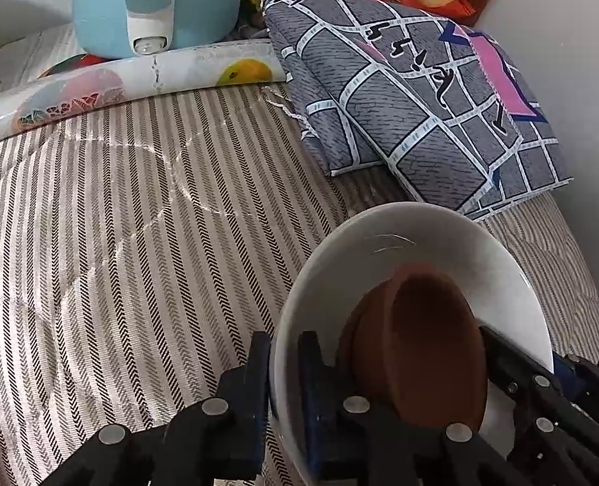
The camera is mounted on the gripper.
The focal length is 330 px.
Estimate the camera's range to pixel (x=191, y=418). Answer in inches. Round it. 3 inches
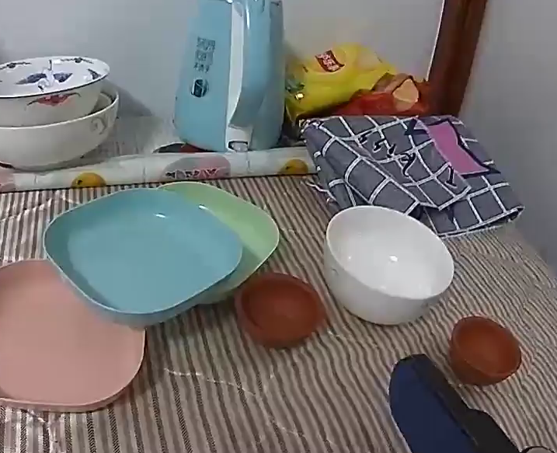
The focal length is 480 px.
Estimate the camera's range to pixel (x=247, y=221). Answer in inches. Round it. 19 inches
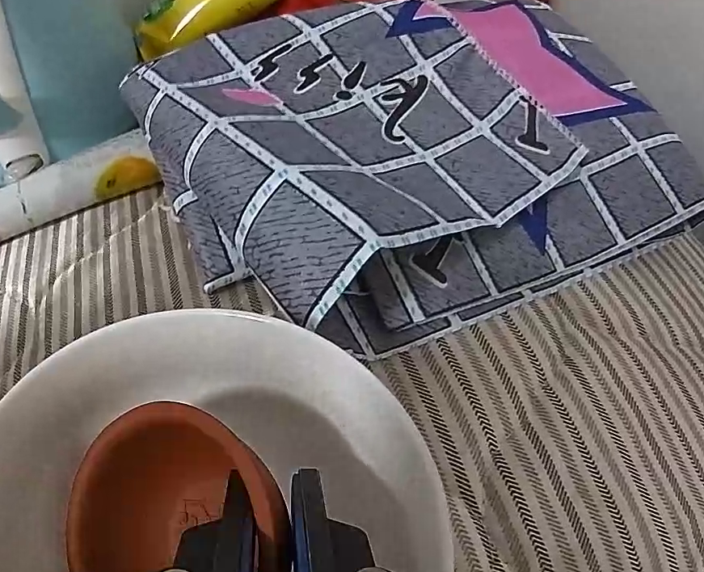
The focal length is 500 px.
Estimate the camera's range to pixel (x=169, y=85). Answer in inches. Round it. 8 inches
